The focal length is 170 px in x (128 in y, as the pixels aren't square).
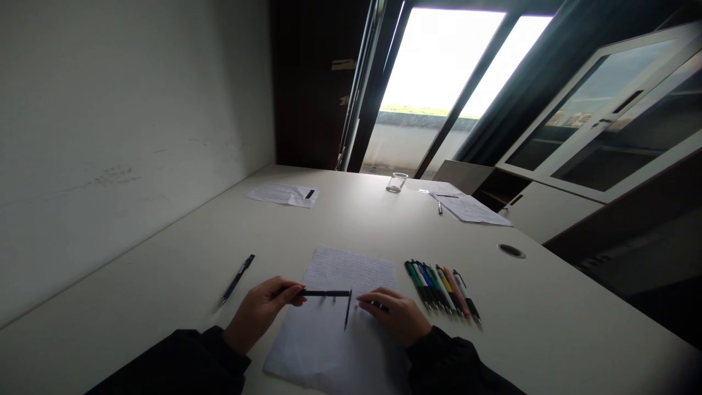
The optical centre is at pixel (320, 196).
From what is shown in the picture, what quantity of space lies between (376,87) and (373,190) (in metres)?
1.41

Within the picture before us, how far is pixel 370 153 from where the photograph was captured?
294.0 cm

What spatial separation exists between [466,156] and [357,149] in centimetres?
110.1

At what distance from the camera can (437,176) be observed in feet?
6.48

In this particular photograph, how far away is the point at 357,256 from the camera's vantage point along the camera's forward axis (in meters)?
0.46

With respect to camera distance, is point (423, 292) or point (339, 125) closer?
point (423, 292)

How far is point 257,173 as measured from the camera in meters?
1.01

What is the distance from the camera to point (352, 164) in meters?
2.10

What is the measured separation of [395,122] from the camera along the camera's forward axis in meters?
1.86

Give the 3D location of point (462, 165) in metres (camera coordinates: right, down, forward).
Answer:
(1.480, -0.432, 1.785)

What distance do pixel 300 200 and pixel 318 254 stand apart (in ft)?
1.09

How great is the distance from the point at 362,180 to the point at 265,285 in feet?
2.71

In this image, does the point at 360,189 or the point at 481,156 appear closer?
the point at 360,189

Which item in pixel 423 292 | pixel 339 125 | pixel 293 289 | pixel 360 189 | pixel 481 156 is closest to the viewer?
pixel 293 289

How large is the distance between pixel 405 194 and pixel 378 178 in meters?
0.20

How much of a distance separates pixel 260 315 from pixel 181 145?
609 millimetres

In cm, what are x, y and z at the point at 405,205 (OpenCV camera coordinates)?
(39.6, 5.6, 79.9)

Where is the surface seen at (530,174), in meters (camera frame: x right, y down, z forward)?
(1.685, -0.238, 1.370)

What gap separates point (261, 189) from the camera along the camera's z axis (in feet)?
2.61

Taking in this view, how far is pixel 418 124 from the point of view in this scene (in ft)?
5.95

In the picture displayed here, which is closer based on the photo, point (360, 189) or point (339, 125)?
point (360, 189)

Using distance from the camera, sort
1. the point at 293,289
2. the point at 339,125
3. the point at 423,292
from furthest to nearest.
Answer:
the point at 339,125 > the point at 423,292 > the point at 293,289

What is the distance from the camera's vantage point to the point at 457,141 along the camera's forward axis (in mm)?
1949
